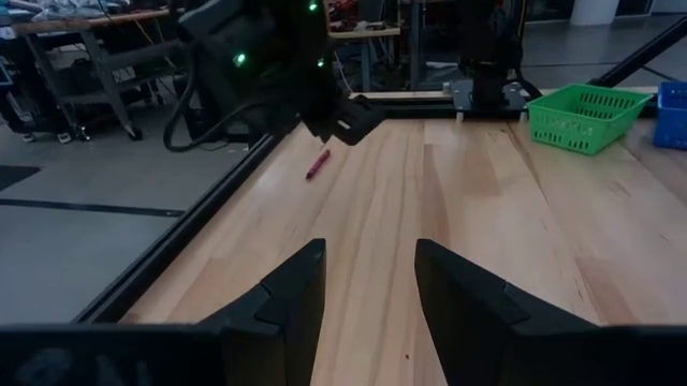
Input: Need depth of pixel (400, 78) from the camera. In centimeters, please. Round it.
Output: 307
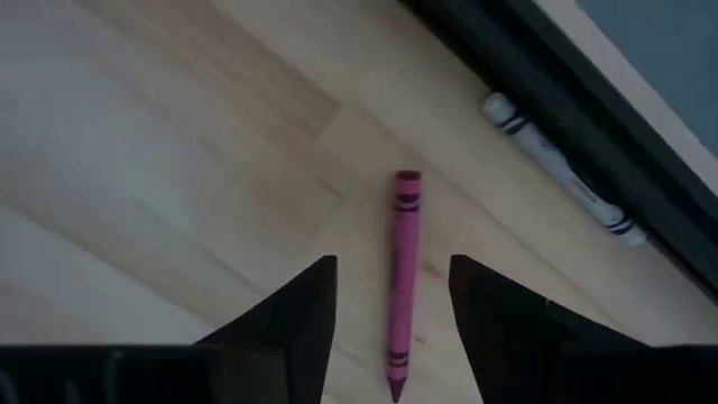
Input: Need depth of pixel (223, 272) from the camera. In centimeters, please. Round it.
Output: 13
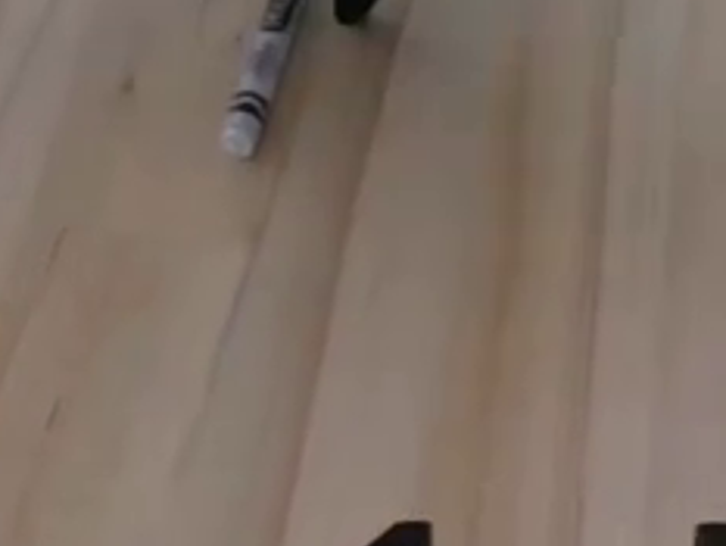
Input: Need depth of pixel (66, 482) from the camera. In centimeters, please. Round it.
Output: 21
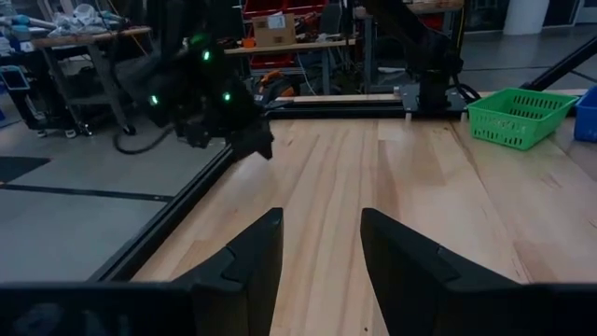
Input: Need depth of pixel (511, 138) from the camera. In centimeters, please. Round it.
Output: 48
